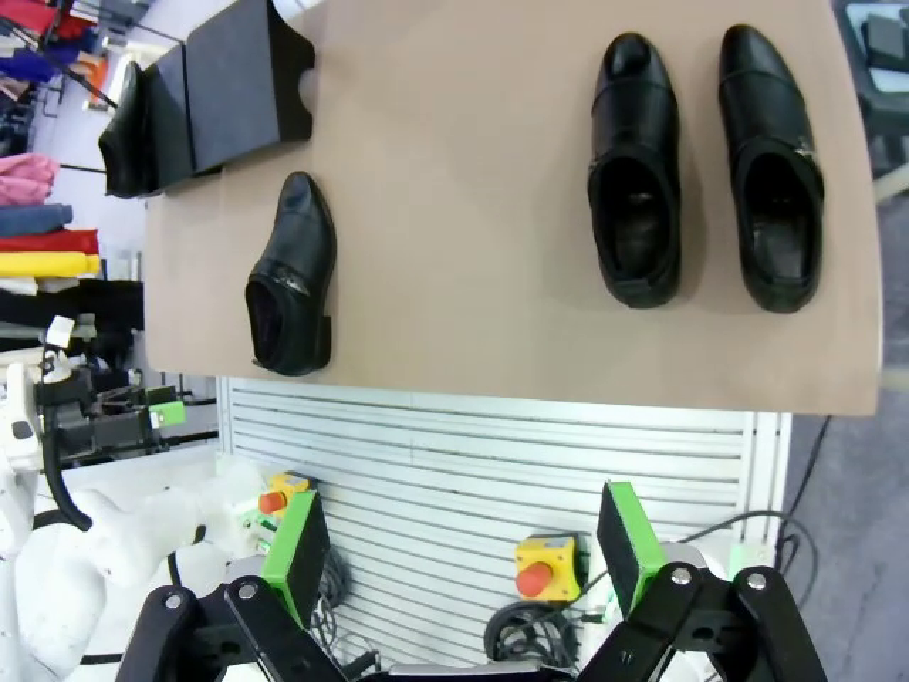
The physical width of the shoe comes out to four inches.
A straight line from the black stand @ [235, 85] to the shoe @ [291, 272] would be twelve inches long.
